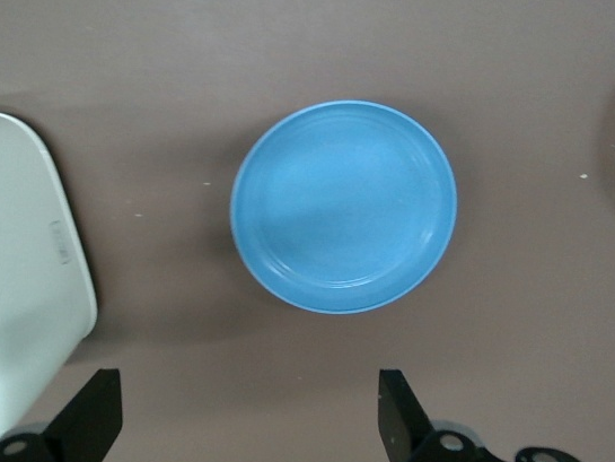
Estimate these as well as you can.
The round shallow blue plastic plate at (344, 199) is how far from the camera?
40.1 centimetres
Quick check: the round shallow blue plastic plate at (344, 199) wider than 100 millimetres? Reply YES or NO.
YES
